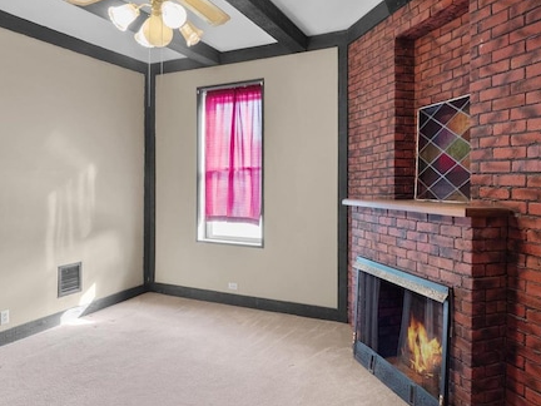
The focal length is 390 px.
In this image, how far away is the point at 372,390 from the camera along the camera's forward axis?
2615 mm

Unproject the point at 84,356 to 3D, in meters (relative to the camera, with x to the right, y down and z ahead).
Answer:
(-1.50, 1.24, 3.18)

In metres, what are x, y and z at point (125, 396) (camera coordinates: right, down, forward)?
(-0.95, 1.27, 2.59)

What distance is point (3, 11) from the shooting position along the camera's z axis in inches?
129

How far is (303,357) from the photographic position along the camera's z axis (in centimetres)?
312

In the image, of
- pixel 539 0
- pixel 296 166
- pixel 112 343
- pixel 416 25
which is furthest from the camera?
pixel 296 166

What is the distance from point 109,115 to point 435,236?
365cm

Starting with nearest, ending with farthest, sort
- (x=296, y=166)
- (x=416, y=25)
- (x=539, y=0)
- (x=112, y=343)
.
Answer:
(x=539, y=0) → (x=416, y=25) → (x=112, y=343) → (x=296, y=166)

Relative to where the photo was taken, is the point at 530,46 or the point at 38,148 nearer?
the point at 530,46

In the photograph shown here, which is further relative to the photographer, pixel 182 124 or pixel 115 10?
pixel 182 124

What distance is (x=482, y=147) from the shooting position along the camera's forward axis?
7.48 feet

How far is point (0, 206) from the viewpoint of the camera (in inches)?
132

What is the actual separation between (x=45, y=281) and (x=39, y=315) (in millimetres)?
310

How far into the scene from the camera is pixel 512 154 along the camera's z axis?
209 centimetres

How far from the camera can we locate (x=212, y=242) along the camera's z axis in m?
4.55

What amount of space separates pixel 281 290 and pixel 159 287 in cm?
166

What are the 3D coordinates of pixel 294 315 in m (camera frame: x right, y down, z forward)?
(0.26, 1.17, 4.07)

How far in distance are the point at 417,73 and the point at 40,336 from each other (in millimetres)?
4043

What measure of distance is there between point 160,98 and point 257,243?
7.16 ft

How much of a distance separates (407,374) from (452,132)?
172cm

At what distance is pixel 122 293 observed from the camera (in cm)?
456

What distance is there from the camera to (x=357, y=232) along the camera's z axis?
3.21 metres

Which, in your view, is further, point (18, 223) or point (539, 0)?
point (18, 223)
